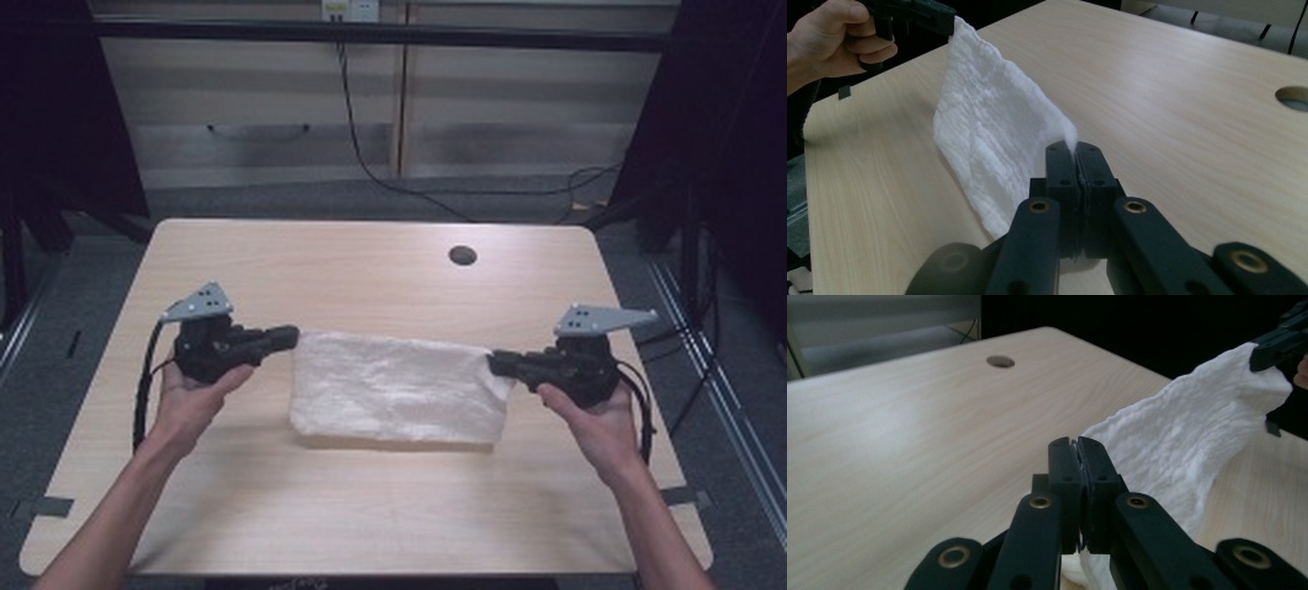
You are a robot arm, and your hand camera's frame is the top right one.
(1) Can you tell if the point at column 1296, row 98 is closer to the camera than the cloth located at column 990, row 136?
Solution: no
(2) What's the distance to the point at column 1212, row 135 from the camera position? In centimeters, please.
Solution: The point at column 1212, row 135 appears at a camera distance of 28.8 centimeters.
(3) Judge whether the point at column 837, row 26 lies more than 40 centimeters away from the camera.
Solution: no
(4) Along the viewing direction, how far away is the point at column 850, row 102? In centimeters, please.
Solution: Relative to the camera, the point at column 850, row 102 sits at a depth of 46.8 centimeters.
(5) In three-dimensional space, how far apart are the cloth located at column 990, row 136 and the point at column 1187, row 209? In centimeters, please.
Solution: distance from the cloth located at column 990, row 136 to the point at column 1187, row 209 is roughly 18.1 centimeters
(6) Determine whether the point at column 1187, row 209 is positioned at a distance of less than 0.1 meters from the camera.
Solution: no
